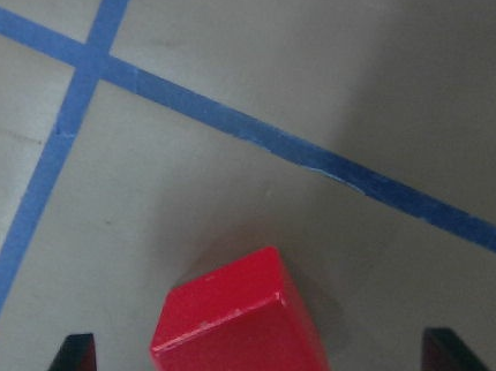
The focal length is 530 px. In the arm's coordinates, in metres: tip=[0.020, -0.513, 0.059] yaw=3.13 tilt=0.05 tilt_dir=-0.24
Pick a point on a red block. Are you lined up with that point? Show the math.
Red block: pixel (246, 353)
Going straight down, the gripper lands at: (253, 326)
Error right in the image ~ -0.002 m
Error up in the image ~ -0.009 m
Image right, in the arm's axes = (cos(yaw), sin(yaw)) = (cos(3.13), sin(3.13)) = (-1.000, 0.012)
Image up, in the arm's axes = (-sin(yaw), cos(yaw)) = (-0.012, -1.000)
Move = error right * image right + error up * image up = -0.002 * (-1.000, 0.012) + (-0.009) * (-0.012, -1.000) = (0.002, 0.009) m
Goal = tip + move = (0.020, -0.513) + (0.002, 0.009) = (0.022, -0.504) m
Length of the move = sqrt(0.002**2 + 0.009**2) = 0.009 m
Lined up (within 0.02 m)? 0.009 < 0.02, so yes
